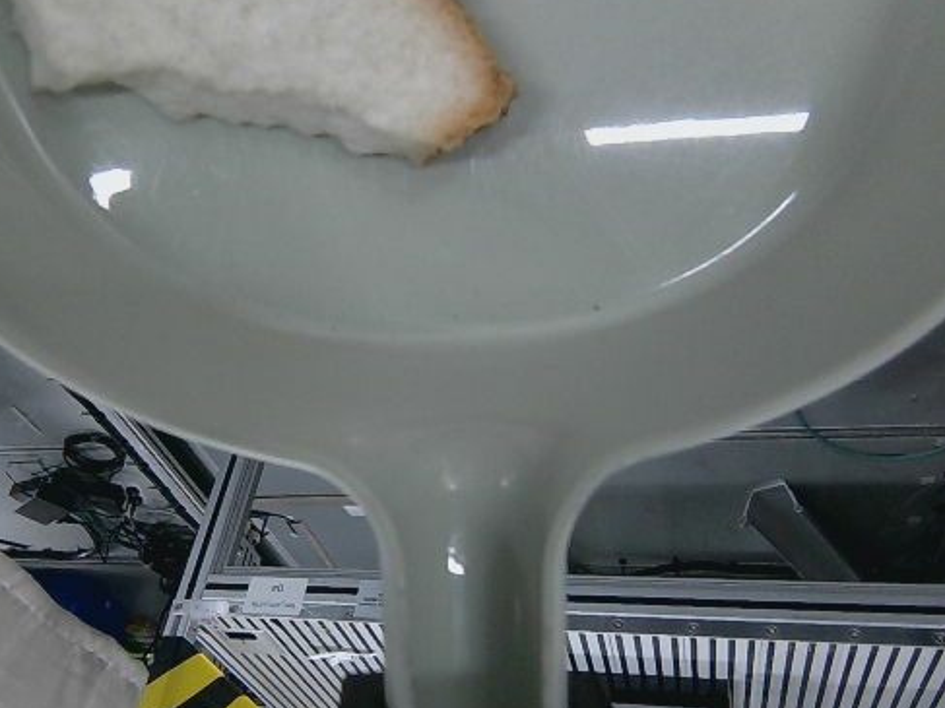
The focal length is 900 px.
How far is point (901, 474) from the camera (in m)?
1.741
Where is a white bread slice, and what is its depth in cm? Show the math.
Location: (346, 39)
Edges: (30, 51), (489, 51)
Size in pixels = 489 - 30 = 459 px
Physical size: about 9.2 cm
Distance from the camera = focal length * physical size / size in pixels = 900 * 9.2 / 459 = 18.0 cm
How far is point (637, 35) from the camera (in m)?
0.187
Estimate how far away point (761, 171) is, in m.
0.188
